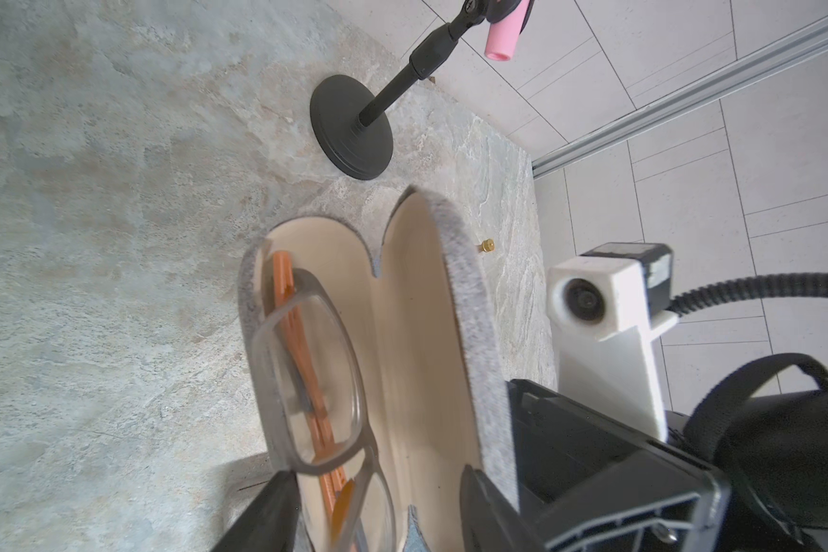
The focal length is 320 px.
To aim straight at the black stand near column 354, row 137, how far up or down in the tool frame should the gripper travel, in cm? No need to be exact. Answer in JSON. Count up as positive.
Answer: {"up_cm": 8}
How far must you still advance to be level with the black stand near column 354, row 137, in cm? No need to be exact. Answer in JSON.
Answer: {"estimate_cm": 35}
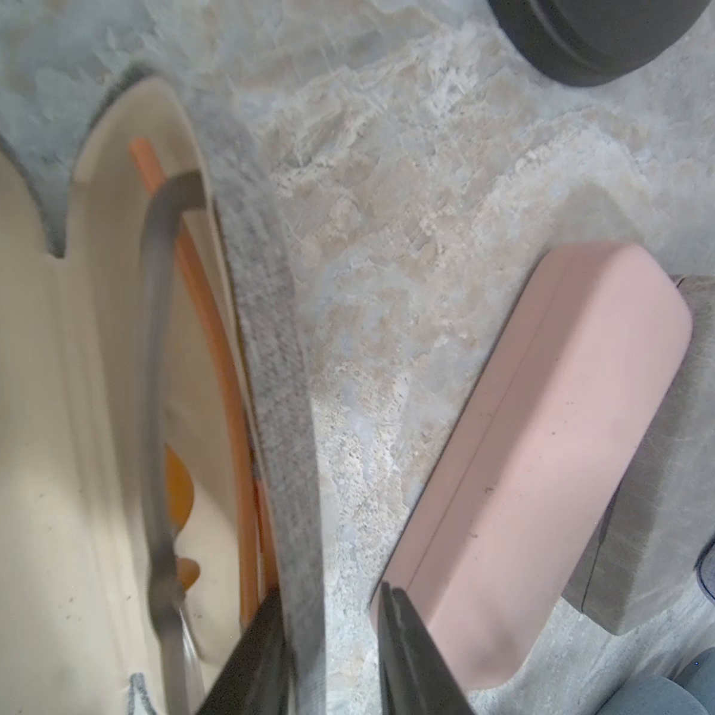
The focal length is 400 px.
To aim straight at the pink case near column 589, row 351, how far up or down in the tool frame should the gripper travel, in cm? No need to be exact. Answer in JSON. Positive means up.
Answer: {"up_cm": 4}
How far must you still advance to be level with the pink case, in cm? No need to be exact. Answer in JSON.
Answer: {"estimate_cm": 5}
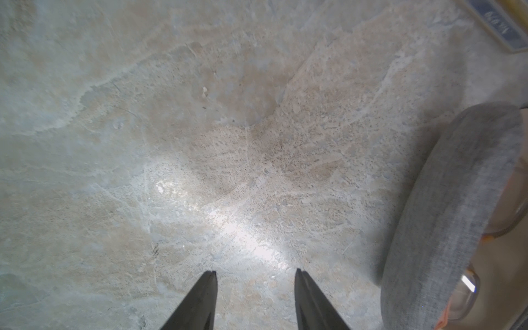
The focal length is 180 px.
To aim straight at the grey fabric lid near column 468, row 167, how far up or down in the tool frame should the gripper travel, in cm? No need to be exact. Answer in JSON. Use signs: + is up.
Answer: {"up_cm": 4}
How far must you still advance to be level with the grey fabric lid near column 468, row 167, in cm? No need to be exact. Answer in JSON.
Answer: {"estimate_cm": 4}
